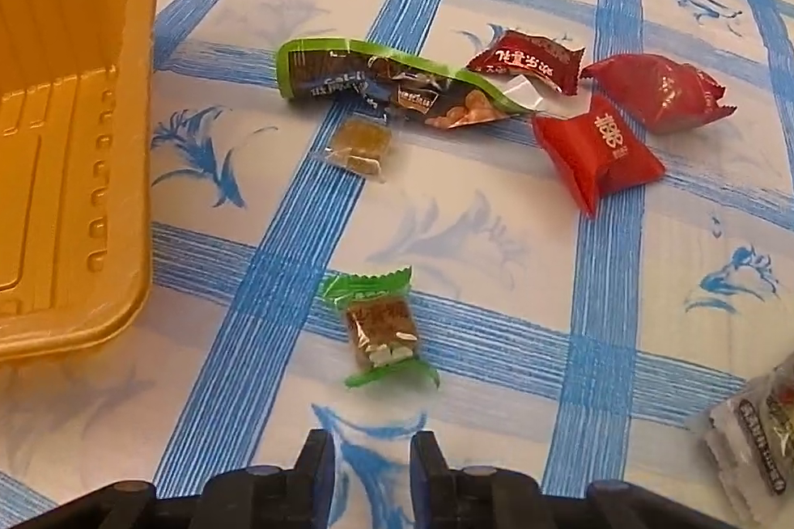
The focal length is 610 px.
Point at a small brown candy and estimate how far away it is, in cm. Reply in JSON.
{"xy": [358, 145], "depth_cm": 23.5}
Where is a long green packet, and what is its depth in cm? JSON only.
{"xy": [382, 79], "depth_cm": 23.7}
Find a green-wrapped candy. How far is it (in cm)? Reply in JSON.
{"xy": [380, 327], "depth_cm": 19.6}
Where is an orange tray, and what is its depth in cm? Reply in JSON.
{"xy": [132, 125], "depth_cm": 16.6}
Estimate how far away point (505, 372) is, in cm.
20.2
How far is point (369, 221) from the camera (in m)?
0.231
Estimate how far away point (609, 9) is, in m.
0.313
